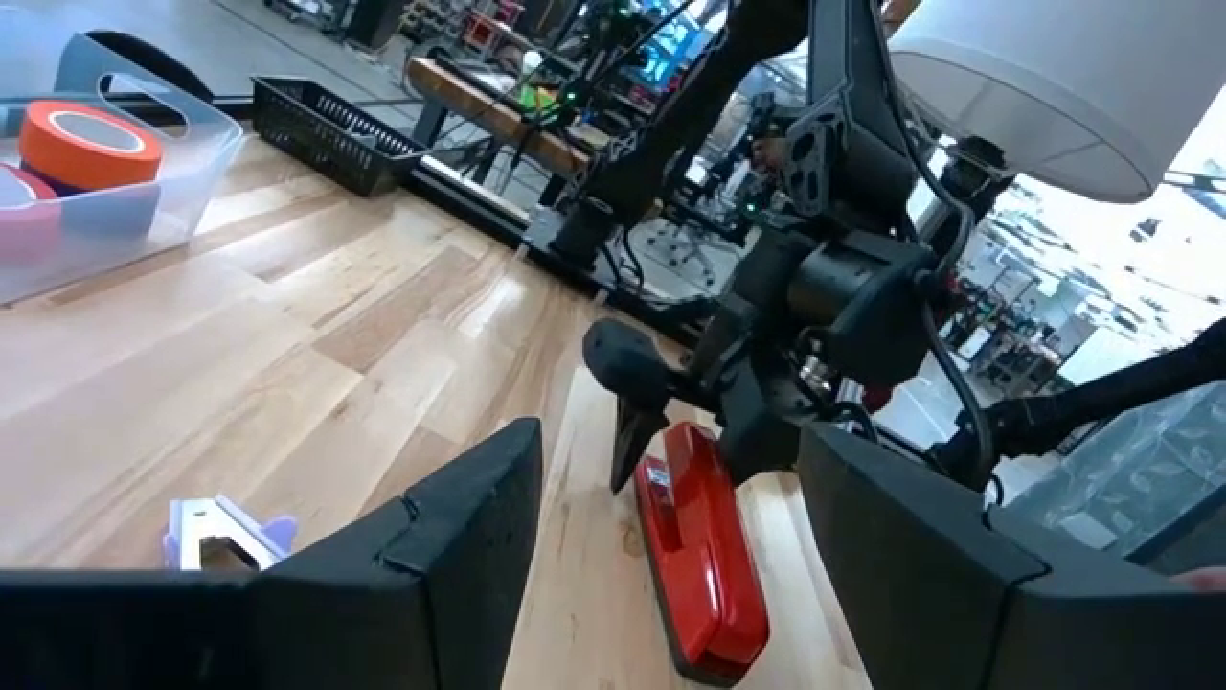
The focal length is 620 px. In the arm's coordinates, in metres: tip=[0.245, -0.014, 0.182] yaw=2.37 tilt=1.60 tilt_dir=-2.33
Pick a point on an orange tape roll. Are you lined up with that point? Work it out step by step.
Orange tape roll: pixel (90, 152)
Spot straight below the gripper: below the image
Error right in the image ≈ -0.287 m
Error up in the image ≈ 0.258 m
Image right, in the arm's axes = (cos(yaw), sin(yaw)) = (cos(2.37), sin(2.37)) = (-0.717, 0.697)
Image up, in the arm's axes = (-sin(yaw), cos(yaw)) = (-0.697, -0.717)
Move = error right × image right + error up × image up = -0.287 × (-0.717, 0.697) + 0.258 × (-0.697, -0.717) = (0.026, -0.385) m
Target = tip + move = (0.245, -0.014) + (0.026, -0.385) = (0.271, -0.399) m
Distance to move = √(0.026² + (-0.385)²) = 0.386 m
Lined up (within 0.02 m)? 0.386 ≥ 0.02, so no
